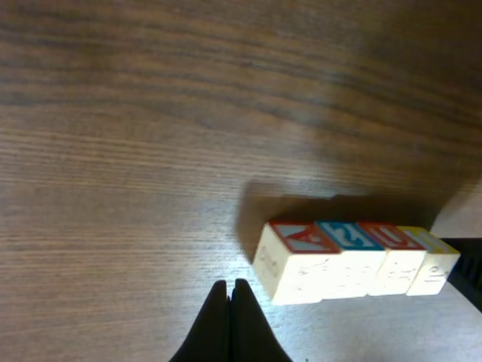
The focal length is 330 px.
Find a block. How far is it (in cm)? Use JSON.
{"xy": [444, 255], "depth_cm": 19.1}
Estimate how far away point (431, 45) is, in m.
0.17
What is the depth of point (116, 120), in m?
0.13
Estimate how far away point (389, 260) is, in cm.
17.6
